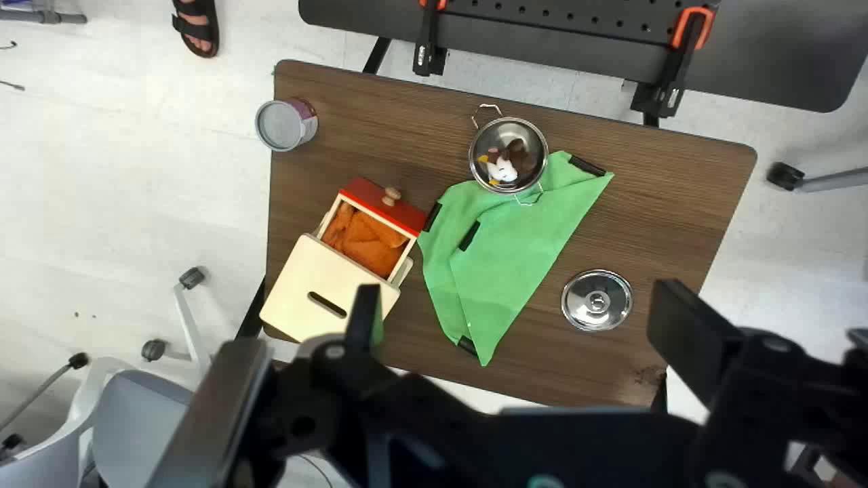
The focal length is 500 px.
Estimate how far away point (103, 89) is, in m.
1.552
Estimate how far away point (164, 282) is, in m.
1.774
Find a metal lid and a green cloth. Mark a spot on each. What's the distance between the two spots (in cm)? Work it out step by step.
Metal lid: pixel (597, 299), depth ≈ 70.5 cm
Green cloth: pixel (502, 251), depth ≈ 70.2 cm
Gap across the image ≈ 15.1 cm
Depth gap = 70.5 - 70.2 = 0.3 cm
Straight-line distance = √(gap across the image² + depth gap²) = √(15.1² + 0.3²) = 15.1 cm
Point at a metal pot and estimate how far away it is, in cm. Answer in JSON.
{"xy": [508, 155], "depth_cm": 62.2}
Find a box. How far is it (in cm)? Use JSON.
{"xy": [308, 281], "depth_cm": 66.6}
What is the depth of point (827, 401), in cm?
11.1
